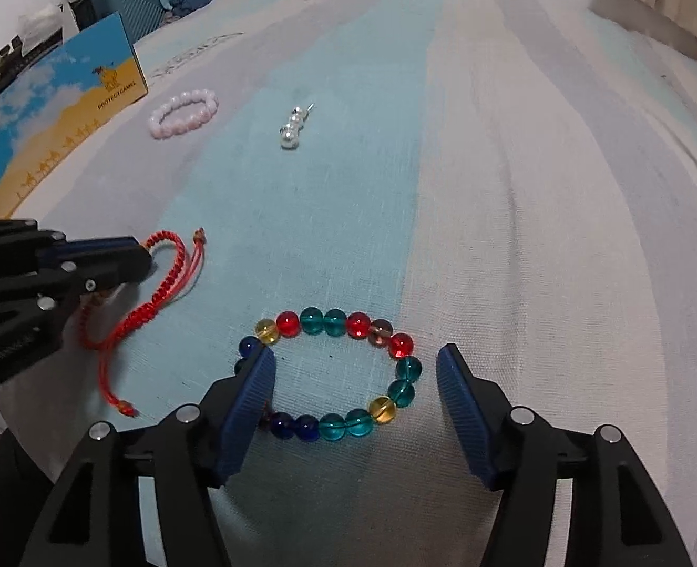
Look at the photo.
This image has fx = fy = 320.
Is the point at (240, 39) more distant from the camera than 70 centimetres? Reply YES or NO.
NO
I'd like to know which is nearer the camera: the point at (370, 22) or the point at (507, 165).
the point at (507, 165)
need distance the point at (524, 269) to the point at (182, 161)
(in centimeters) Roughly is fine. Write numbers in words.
twenty-two centimetres
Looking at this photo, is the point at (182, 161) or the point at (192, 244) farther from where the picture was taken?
the point at (182, 161)
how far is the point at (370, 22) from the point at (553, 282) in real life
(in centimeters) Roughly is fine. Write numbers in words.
forty-nine centimetres
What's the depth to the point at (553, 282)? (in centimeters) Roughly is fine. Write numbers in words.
thirteen centimetres
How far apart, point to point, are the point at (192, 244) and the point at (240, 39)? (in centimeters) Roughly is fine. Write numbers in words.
forty-five centimetres
